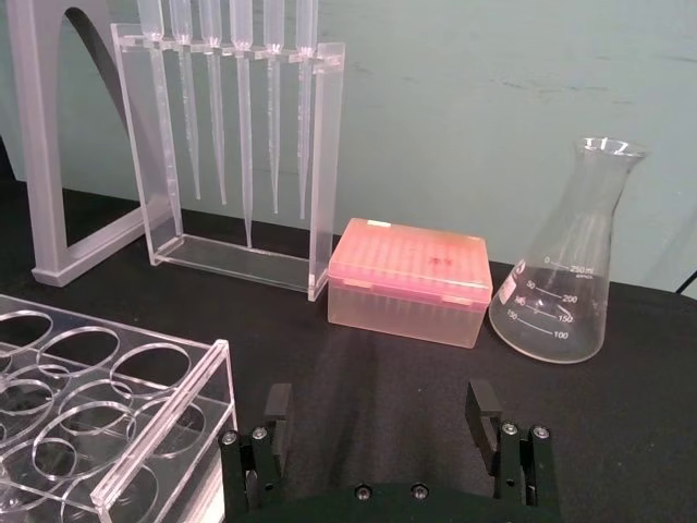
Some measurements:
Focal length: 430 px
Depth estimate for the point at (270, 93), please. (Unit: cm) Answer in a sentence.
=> The z-distance from the camera to the point at (270, 93) is 30.7 cm.
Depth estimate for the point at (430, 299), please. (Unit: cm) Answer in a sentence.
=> The z-distance from the camera to the point at (430, 299) is 31.3 cm.
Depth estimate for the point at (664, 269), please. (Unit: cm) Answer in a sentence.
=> The z-distance from the camera to the point at (664, 269) is 77.9 cm.
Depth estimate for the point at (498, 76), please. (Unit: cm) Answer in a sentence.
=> The z-distance from the camera to the point at (498, 76) is 64.8 cm.
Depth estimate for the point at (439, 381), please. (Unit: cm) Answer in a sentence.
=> The z-distance from the camera to the point at (439, 381) is 29.7 cm.
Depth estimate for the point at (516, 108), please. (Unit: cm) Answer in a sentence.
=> The z-distance from the camera to the point at (516, 108) is 66.9 cm.
